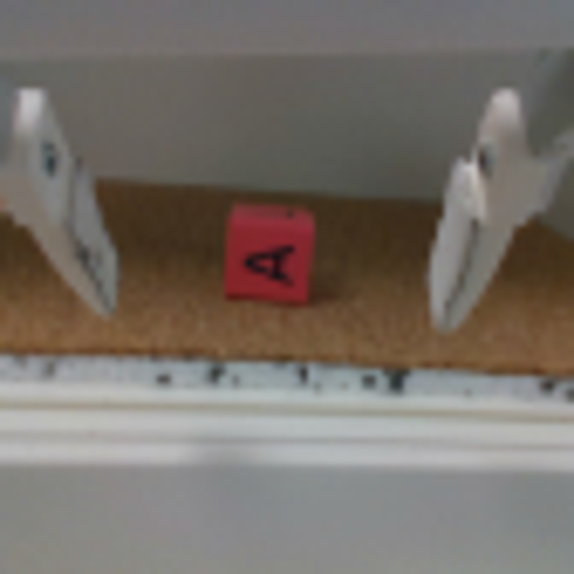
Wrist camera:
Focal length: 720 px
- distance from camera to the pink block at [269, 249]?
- 30.1 cm
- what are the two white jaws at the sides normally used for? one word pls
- Gripping
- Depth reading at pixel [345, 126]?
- 56.7 cm
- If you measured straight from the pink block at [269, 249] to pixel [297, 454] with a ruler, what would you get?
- 10.4 cm
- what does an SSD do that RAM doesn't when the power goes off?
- Keeps its data
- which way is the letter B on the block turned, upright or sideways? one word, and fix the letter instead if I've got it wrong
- A
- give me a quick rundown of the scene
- A red block with a black letter on it sits on a brown, cork-like surface between two whitish gripper fingers. There's a white strip with dark specks along the near edge of the surface, and plain grey areas above and below. The image is fairly blurry.
